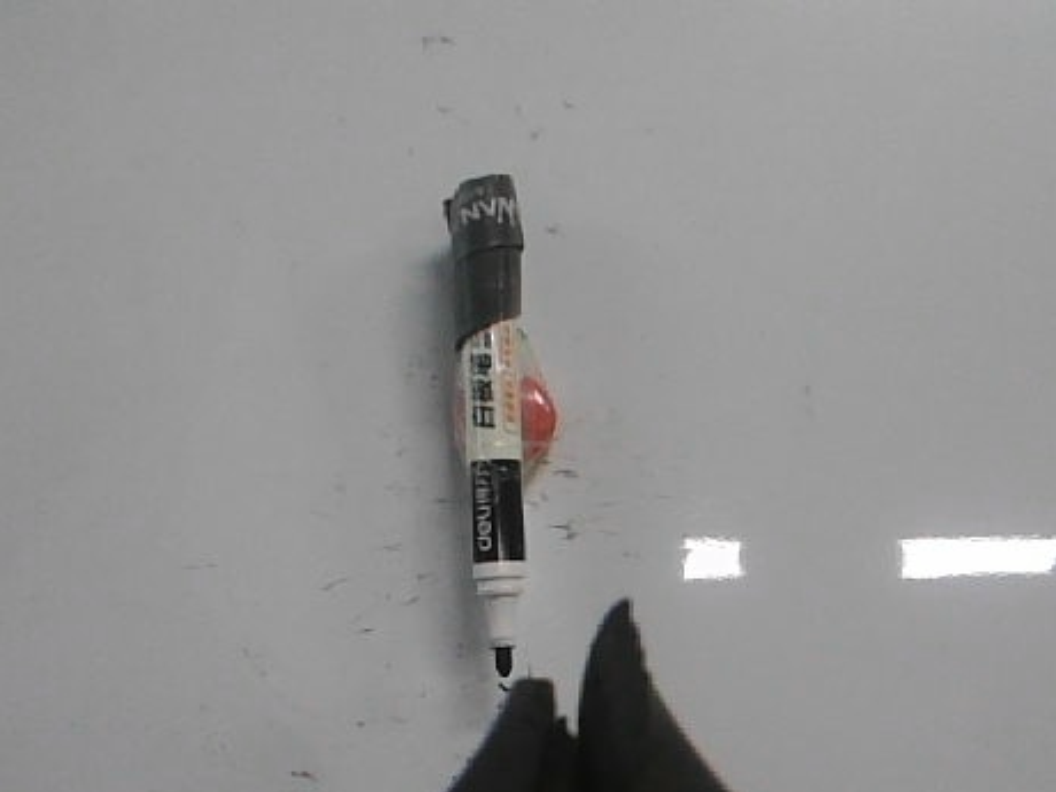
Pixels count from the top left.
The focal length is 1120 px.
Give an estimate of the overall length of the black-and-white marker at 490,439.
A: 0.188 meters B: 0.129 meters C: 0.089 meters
B
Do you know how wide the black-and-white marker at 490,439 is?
0.016 meters
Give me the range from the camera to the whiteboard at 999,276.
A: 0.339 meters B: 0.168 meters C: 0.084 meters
A
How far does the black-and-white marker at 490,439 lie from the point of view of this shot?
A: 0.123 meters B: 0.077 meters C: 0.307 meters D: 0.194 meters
C
